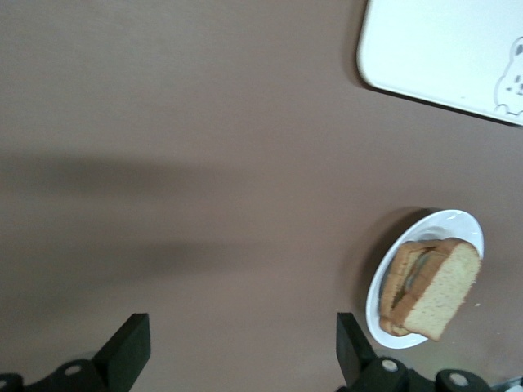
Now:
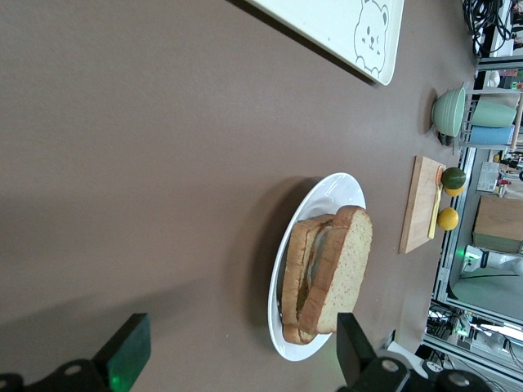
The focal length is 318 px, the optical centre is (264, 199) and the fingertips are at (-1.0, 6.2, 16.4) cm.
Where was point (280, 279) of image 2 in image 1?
[383, 281]
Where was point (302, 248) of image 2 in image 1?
[404, 263]
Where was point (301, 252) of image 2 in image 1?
[402, 266]
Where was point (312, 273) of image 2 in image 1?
[411, 283]
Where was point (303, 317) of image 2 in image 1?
[395, 313]
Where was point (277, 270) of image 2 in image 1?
[380, 274]
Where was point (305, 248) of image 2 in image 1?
[406, 263]
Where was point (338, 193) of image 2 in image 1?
[453, 225]
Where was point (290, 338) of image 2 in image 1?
[383, 327]
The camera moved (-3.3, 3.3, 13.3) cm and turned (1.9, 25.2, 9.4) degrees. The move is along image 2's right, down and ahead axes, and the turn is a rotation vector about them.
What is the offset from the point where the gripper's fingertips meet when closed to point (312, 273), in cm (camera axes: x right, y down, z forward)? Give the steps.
Match in image 1: (411, 283)
Lens distortion: small
With the camera's turn undone = (411, 283) rotated by (-1.9, -25.2, -9.4) degrees = (274, 273)
Shift in x = 274 - 312 = -38 px
Pixels from centre = 274 - 264 = 10 px
Depth = (focal length · move right - pixels from centre · move ahead) / shift = (318 · (-3.3) - 10 · 13.3) / (-38) = (-1049.4 - 133) / (-38) = -1182.4 / (-38) = 31.1 cm
Right of the camera = (x - centre x) · depth / focal length = (312 - 264) · 31.1 / 318 = 4.7 cm
Down from the camera = (y - centre y) · depth / focal length = (273 - 199) · 31.1 / 318 = 7.2 cm
From the fingertips = (right, down, depth) - fingertips = (4.7, 7.2, 31.1) - (-1.0, 6.2, 16.4) = (5.7, 1.0, 14.7) cm
Between the fingers? no
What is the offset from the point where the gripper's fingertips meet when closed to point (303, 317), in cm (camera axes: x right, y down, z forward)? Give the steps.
Match in image 1: (395, 313)
Lens distortion: small
With the camera's turn undone = (395, 313) rotated by (-1.9, -25.2, -9.4) degrees = (266, 304)
Shift in x = 266 - 303 = -37 px
Pixels from centre = 266 - 264 = 2 px
Depth = (focal length · move right - pixels from centre · move ahead) / shift = (318 · (-3.3) - 2 · 13.3) / (-37) = (-1049.4 - 26.6) / (-37) = -1076 / (-37) = 29.1 cm
Right of the camera = (x - centre x) · depth / focal length = (303 - 264) · 29.1 / 318 = 3.6 cm
Down from the camera = (y - centre y) · depth / focal length = (317 - 199) · 29.1 / 318 = 10.8 cm
From the fingertips = (right, down, depth) - fingertips = (3.6, 10.8, 29.1) - (-1.0, 6.2, 16.4) = (4.6, 4.6, 12.7) cm
Between the fingers? no
